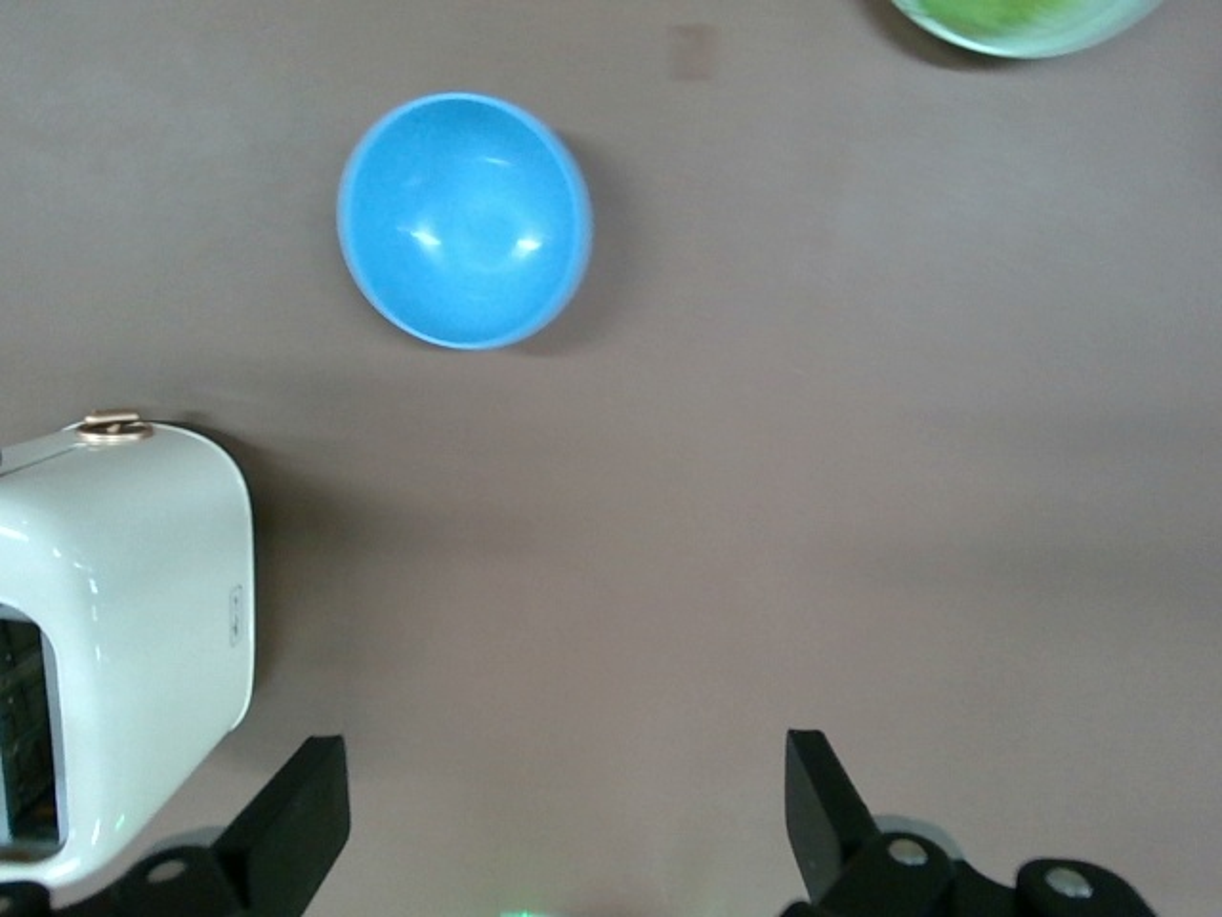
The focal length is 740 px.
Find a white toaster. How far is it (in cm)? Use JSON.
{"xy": [125, 511], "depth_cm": 38.7}
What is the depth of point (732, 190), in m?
0.45
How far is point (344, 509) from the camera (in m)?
0.51
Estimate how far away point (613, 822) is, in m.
0.57
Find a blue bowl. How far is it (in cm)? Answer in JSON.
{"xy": [464, 201], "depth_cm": 44.6}
